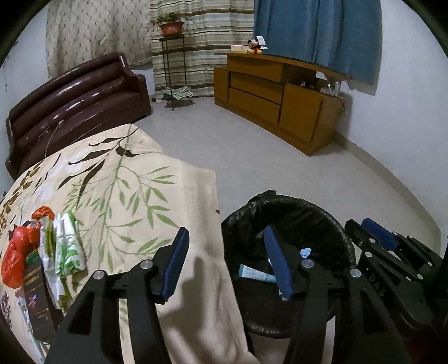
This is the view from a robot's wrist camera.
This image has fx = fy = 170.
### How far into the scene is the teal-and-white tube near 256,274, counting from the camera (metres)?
0.290 m

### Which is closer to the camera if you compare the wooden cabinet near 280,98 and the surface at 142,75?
The wooden cabinet near 280,98

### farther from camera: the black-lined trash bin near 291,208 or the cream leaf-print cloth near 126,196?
The black-lined trash bin

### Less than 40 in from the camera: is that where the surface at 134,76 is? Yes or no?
No

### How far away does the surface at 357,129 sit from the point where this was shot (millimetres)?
1183 mm

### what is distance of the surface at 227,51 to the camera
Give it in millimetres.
1680 mm

